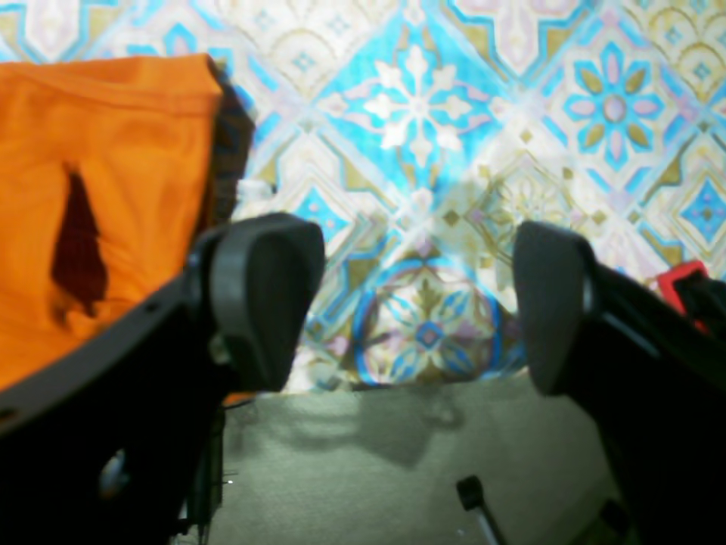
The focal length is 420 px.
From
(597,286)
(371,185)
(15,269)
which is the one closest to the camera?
(597,286)

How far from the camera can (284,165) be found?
231 mm

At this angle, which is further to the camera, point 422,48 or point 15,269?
point 422,48

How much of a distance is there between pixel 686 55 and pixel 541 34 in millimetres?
102

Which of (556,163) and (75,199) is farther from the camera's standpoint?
(556,163)

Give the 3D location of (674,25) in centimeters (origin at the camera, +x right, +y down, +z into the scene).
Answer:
(20.0, -15.9, 24.7)

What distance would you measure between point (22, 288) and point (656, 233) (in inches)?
13.18

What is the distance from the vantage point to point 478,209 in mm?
238

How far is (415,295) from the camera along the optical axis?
23.5 cm

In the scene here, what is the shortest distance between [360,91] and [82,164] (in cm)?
14.0

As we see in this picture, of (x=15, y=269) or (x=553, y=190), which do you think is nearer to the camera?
(x=15, y=269)

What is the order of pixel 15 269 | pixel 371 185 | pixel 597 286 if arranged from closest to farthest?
pixel 597 286, pixel 15 269, pixel 371 185

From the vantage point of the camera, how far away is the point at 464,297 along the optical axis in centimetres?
23.7

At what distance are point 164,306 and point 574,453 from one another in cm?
105.6

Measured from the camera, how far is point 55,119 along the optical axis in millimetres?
196

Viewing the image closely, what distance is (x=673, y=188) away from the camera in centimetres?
24.7

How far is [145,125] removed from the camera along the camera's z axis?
19.0cm

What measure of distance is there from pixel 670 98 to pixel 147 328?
0.315m

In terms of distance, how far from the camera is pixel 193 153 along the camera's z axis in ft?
0.614

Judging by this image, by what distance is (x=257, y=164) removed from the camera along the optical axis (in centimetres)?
23.0

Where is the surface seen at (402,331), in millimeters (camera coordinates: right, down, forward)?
(23, 33, 234)

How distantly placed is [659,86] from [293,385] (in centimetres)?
29.0

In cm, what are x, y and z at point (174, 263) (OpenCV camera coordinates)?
(-8.1, -0.4, 18.9)
